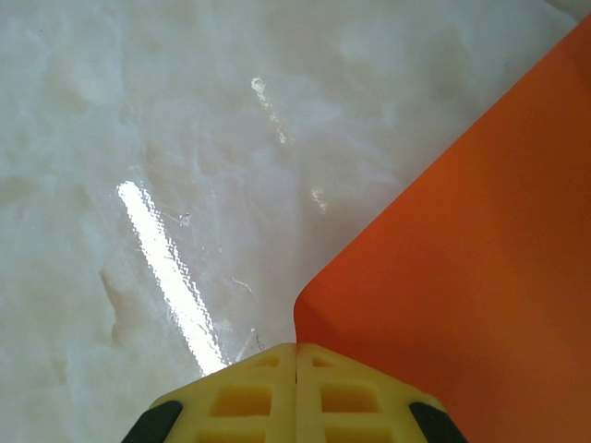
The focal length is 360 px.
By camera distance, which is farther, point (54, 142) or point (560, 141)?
point (54, 142)

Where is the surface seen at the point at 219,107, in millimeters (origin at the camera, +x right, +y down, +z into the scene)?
(-27, -42, 128)

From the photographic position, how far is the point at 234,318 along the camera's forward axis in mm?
125

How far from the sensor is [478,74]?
0.120 meters

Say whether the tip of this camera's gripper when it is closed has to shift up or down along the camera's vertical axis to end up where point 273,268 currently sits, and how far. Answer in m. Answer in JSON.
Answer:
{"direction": "up", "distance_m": 0.021}

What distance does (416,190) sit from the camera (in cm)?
11.8

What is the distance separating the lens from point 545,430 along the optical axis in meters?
0.109

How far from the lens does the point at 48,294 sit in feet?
0.433

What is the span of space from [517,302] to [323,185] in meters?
0.071

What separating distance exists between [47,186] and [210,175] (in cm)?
6.3

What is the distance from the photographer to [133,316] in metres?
0.128

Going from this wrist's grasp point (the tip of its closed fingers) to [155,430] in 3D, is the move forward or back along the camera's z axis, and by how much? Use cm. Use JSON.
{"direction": "back", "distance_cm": 3.8}

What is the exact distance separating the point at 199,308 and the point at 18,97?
10.6 cm

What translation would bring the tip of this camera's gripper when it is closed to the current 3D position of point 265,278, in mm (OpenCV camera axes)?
(-11, -17, 31)

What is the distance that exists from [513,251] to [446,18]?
8.0 centimetres

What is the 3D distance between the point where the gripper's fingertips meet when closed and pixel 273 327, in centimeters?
3.1

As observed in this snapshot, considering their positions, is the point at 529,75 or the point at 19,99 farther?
the point at 19,99

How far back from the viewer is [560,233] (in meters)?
0.110

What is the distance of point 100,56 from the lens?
13.4 cm

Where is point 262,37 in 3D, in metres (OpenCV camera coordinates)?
(-0.012, -0.067, 0.128)

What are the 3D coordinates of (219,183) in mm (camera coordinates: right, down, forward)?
(-27, -15, 127)

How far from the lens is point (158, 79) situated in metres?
0.131

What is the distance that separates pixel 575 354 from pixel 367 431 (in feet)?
0.295

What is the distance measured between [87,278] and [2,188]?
0.159ft

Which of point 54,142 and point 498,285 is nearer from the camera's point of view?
point 498,285
